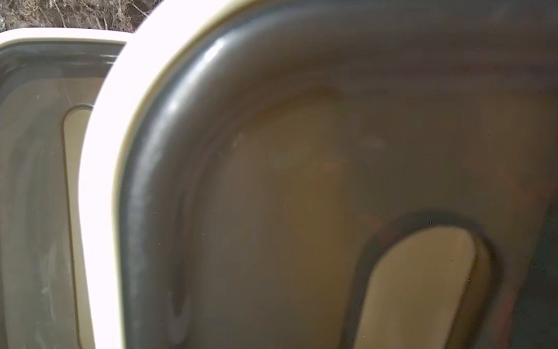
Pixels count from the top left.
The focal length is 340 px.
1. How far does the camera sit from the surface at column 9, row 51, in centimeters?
14.9 centimeters.
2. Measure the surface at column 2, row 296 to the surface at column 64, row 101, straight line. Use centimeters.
Looks like 9.4 centimeters.
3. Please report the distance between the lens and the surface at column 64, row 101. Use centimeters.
Depth: 16.6 centimeters.
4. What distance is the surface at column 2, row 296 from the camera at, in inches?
It's 5.5 inches away.
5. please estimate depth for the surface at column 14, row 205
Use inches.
It's 5.8 inches away.
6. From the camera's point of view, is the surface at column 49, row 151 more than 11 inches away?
No
